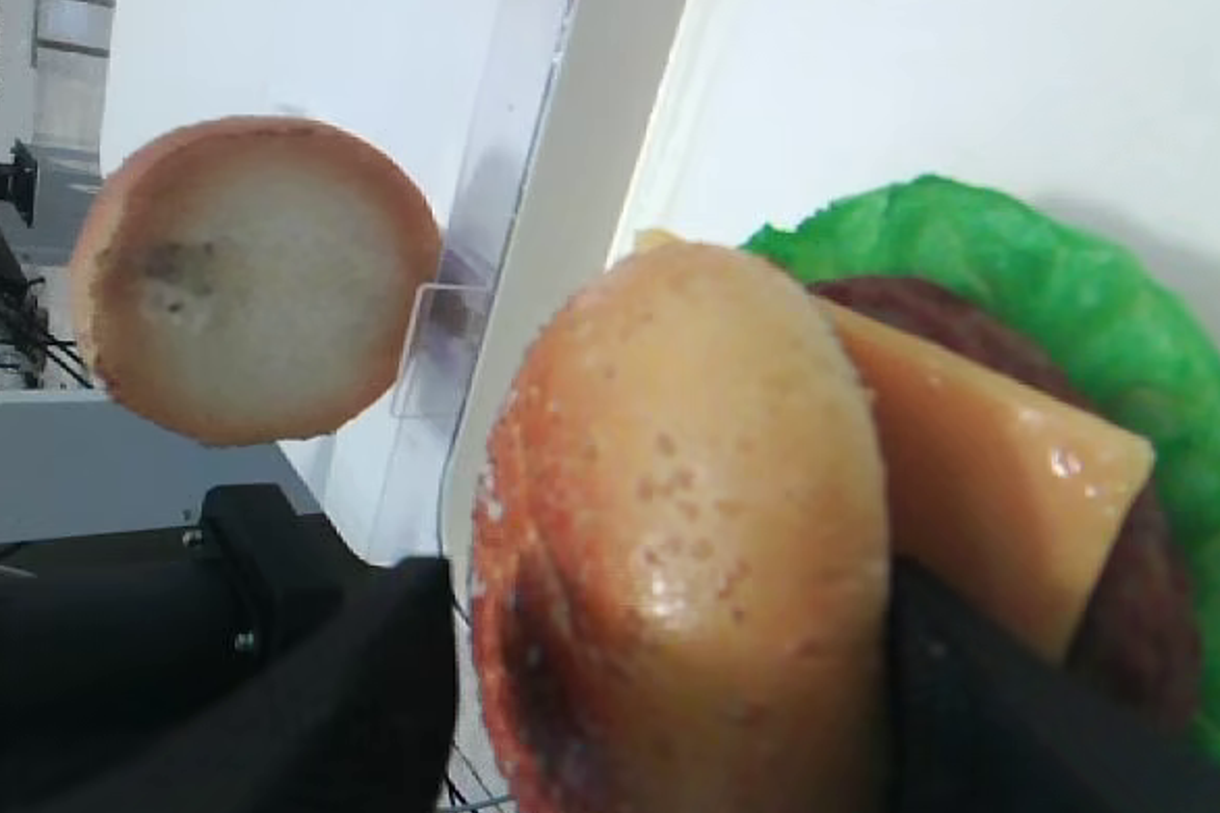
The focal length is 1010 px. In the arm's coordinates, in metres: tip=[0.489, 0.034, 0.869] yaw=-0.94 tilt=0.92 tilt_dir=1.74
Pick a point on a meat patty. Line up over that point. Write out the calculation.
Meat patty: at (1139, 643)
Where the gripper would land: (655, 621)
Error right in the picture ≈ 0.038 m
Error up in the picture ≈ -0.003 m
Picture right, in the arm's axes = (cos(yaw), sin(yaw)) = (cos(-0.94), sin(-0.94)) = (0.590, -0.808)
Picture up, in the arm's axes = (-sin(yaw), cos(yaw)) = (0.808, 0.590)
Move = error right × picture right + error up × picture up = 0.038 × (0.590, -0.808) + (-0.003) × (0.808, 0.590) = (0.020, -0.032) m
Goal = tip + move = (0.489, 0.034) + (0.020, -0.032) = (0.509, 0.002) m
Distance to move = √(0.020² + (-0.032)²) = 0.038 m
Lined up before moving (within 0.02 m)? 0.038 ≥ 0.02, so no
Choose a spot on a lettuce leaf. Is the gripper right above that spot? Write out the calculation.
Lettuce leaf: at (1065, 287)
Where the gripper would land: (655, 621)
Error right in the picture ≈ 0.018 m
Error up in the picture ≈ 0.044 m
Picture right, in the arm's axes = (cos(yaw), sin(yaw)) = (cos(-0.94), sin(-0.94)) = (0.590, -0.808)
Picture up, in the arm's axes = (-sin(yaw), cos(yaw)) = (0.808, 0.590)
Move = error right × picture right + error up × picture up = 0.018 × (0.590, -0.808) + 0.044 × (0.808, 0.590) = (0.046, 0.011) m
Goal = tip + move = (0.489, 0.034) + (0.046, 0.011) = (0.535, 0.045) m
Distance to move = √(0.046² + 0.011²) = 0.047 m
Lined up (within 0.02 m)? 0.047 ≥ 0.02, so no
